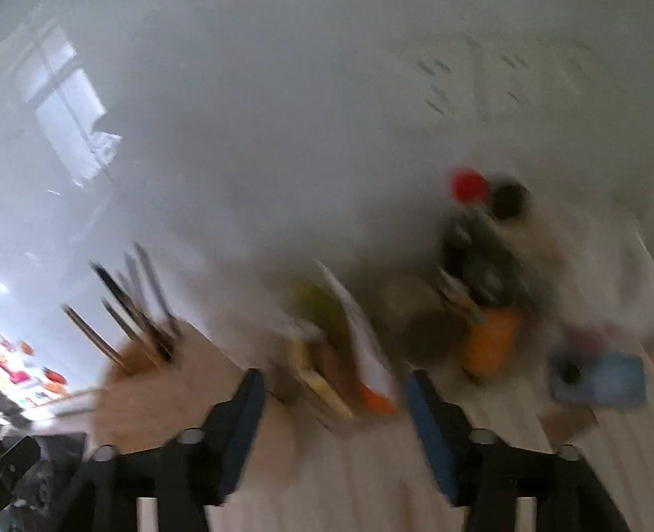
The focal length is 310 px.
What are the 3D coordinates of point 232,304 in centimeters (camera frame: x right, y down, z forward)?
(-11.5, 4.5, 36.5)

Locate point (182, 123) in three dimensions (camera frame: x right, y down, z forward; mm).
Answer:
(-127, -128, 234)

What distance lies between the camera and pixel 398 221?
325 millimetres

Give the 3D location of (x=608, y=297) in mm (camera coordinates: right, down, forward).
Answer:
(294, 25, 225)

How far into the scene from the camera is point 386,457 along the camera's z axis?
0.26m

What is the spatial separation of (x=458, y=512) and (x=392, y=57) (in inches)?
15.78

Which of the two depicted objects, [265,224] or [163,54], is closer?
[163,54]

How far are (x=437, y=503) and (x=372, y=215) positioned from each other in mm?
295

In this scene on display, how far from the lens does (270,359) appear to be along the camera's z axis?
1.283 ft

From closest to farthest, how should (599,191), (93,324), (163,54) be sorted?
(163,54) → (599,191) → (93,324)

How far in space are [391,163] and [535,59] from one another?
6.87 inches

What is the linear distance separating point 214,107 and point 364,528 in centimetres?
40.3

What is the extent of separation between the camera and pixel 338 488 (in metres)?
0.25

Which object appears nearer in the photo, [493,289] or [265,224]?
[493,289]

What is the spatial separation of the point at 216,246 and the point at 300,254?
0.300ft

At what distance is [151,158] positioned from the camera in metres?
0.25

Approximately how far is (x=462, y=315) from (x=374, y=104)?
20.2 centimetres

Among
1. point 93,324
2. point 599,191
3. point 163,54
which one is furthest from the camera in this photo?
point 93,324

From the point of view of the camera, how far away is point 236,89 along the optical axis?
225 mm

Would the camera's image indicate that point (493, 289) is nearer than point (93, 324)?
Yes

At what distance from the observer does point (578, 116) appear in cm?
20.9

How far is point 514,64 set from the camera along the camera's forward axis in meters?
0.18

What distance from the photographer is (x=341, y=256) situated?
0.35 meters
